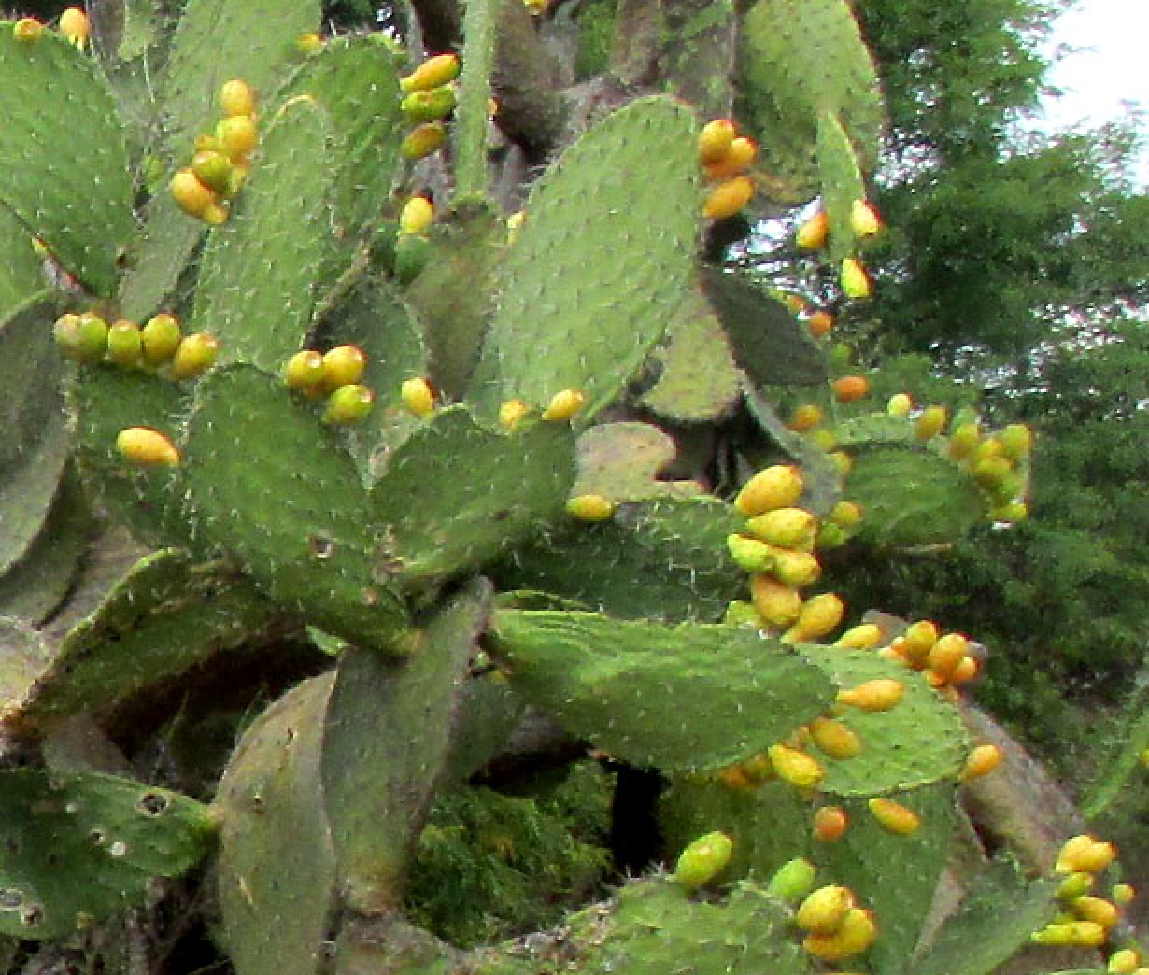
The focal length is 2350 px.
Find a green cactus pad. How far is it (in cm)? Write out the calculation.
Location: (658, 684)
Endpoints: (494, 650), (819, 710)
Span in pixels = √((819 − 494)² + (710 − 650)²) = 330 px
Actual span ≈ 32.0 cm
Distance from the camera = focal length × actual span / span in pixels = 2350 × 32.0 / 330 = 227.9 cm
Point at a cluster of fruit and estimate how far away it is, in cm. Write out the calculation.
Location: (137, 344)
Endpoints: (53, 331), (217, 353)
Span in pixels = √((217 − 53)² + (353 − 331)²) = 165 px
Actual span ≈ 15.5 cm
Distance from the camera = focal length × actual span / span in pixels = 2350 × 15.5 / 165 = 220.8 cm
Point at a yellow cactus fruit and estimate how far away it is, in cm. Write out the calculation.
Location: (845, 938)
Endpoints: (809, 953), (875, 923)
Span in pixels = √((875 − 809)² + (953 − 923)²) = 72 px
Actual span ≈ 7.0 cm
Distance from the camera = focal length × actual span / span in pixels = 2350 × 7.0 / 72 = 228.5 cm
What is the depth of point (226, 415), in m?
2.139
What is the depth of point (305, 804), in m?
2.372
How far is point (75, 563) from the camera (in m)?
2.598
